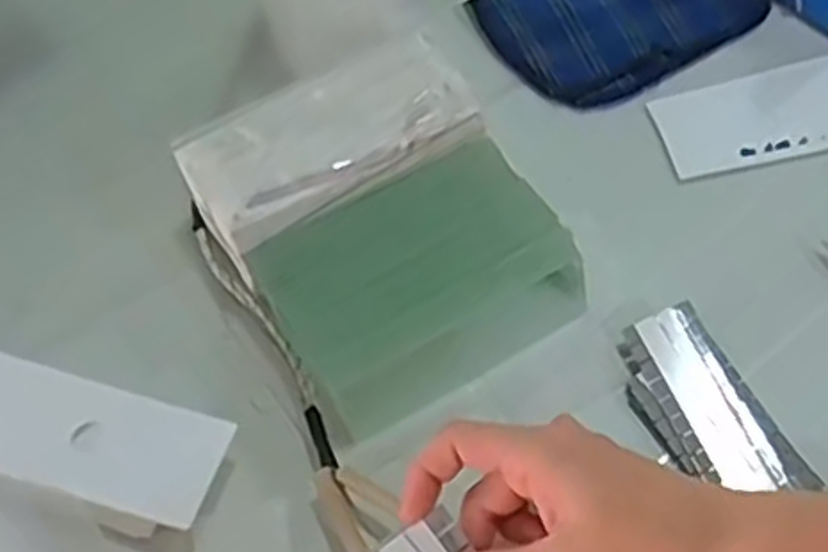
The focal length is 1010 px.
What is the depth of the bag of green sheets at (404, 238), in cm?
51.2
